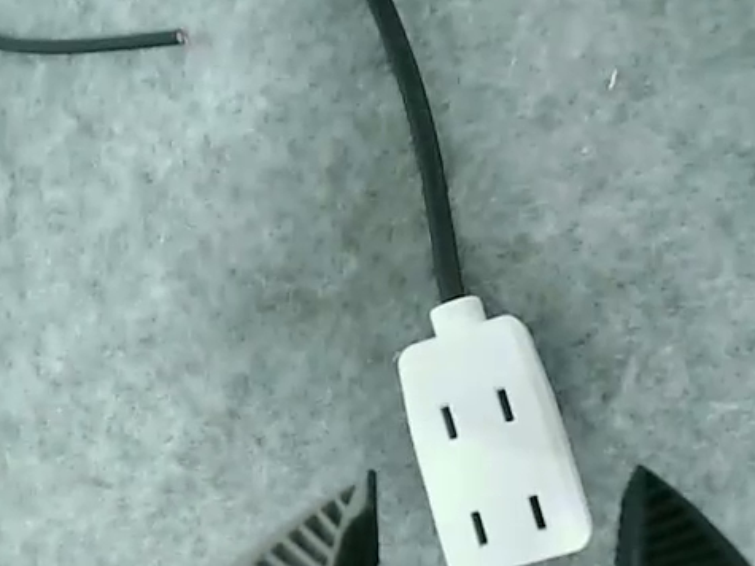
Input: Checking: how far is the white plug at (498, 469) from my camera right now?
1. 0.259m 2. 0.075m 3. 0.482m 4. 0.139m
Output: 4
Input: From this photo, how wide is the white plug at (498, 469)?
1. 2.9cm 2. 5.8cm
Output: 1
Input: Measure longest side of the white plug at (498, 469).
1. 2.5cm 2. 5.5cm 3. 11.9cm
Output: 2
